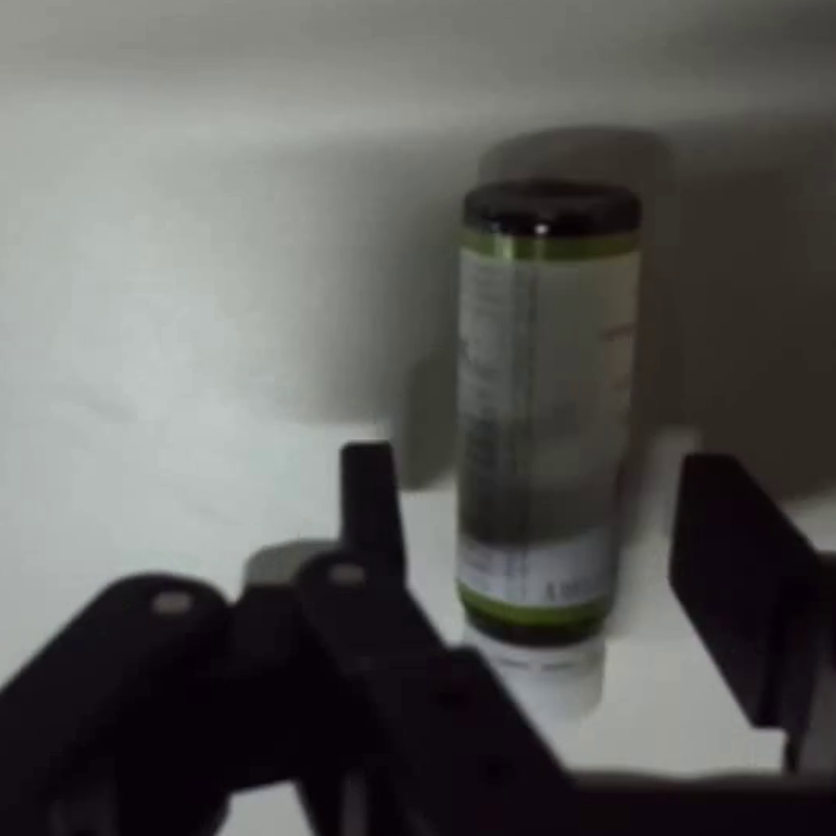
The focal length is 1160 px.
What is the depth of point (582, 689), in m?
0.18
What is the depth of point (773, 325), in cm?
16.8
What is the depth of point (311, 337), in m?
0.18
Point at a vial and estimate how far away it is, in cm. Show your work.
Location: (554, 232)
Opposite edges: (459, 410), (629, 418)
Size in pixels = sqrt((629 - 459)**2 + (418 - 410)**2) = 170 px
Real size ~ 2.3 cm
Distance = focal length * real size / size in pixels = 1160 * 2.3 / 170 = 15.7 cm
